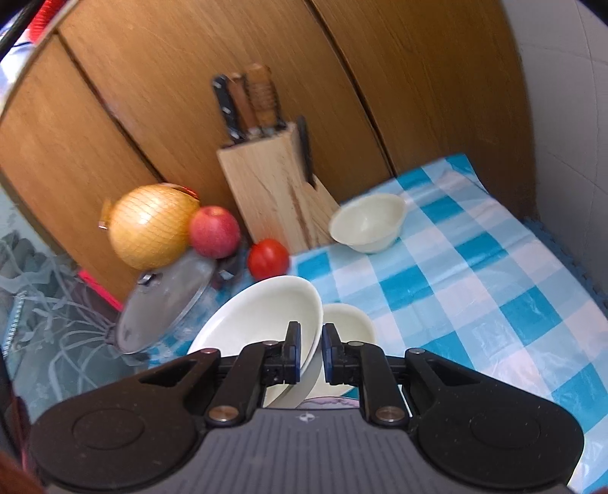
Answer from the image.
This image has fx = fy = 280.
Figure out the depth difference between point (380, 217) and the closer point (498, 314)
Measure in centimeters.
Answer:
18.3
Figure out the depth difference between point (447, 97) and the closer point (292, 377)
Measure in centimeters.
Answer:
31.3
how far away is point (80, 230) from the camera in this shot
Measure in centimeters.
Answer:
51.4
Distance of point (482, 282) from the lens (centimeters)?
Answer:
28.0
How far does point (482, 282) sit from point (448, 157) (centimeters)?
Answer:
31.4
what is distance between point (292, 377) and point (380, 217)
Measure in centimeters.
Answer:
37.2
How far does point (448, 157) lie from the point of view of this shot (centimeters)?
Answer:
47.9
